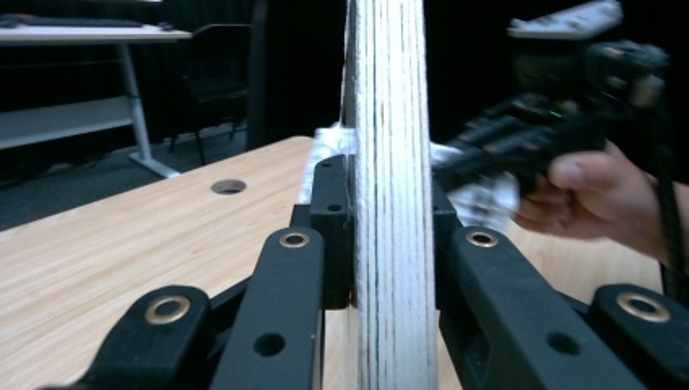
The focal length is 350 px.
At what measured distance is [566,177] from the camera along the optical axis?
22.0 cm

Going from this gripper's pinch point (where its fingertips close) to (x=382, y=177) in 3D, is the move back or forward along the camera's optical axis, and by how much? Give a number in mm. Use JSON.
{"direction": "back", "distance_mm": 38}

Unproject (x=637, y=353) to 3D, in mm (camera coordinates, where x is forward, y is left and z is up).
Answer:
(52, -44, -23)

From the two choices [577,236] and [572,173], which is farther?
[577,236]

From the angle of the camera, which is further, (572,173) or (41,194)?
(41,194)

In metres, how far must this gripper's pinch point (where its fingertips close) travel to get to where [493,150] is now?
0.145

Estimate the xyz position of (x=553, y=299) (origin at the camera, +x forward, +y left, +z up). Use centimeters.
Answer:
(5.9, -3.5, -1.8)

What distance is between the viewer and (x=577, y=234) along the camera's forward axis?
0.279 meters

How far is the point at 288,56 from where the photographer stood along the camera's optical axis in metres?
1.342

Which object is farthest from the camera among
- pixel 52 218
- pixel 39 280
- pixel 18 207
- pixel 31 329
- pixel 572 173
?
pixel 18 207

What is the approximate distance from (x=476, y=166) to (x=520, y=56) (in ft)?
0.282

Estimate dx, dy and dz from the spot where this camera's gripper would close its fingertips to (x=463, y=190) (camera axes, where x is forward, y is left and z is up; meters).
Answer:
(0.117, -0.068, 0.009)

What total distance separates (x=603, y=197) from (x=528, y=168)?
0.066 metres

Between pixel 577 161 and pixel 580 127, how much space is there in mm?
21

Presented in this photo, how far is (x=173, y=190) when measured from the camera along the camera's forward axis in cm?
48.3

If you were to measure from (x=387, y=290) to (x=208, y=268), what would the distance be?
12.59 inches

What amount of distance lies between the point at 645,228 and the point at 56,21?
189.6 centimetres

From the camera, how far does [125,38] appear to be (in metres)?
1.363

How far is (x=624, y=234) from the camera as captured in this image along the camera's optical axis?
0.889 ft

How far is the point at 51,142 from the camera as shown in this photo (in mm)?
1687

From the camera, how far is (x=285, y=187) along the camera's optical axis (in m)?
0.518

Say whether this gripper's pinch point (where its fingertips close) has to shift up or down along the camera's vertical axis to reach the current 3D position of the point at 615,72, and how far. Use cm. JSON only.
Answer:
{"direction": "up", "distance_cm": 7.7}

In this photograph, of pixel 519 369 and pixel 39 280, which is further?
pixel 39 280

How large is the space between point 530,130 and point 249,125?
1.438m

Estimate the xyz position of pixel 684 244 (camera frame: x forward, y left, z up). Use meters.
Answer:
(0.252, -0.247, -0.036)

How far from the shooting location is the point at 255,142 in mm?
1536

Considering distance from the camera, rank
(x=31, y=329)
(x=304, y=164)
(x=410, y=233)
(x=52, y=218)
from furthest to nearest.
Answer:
(x=304, y=164)
(x=52, y=218)
(x=31, y=329)
(x=410, y=233)
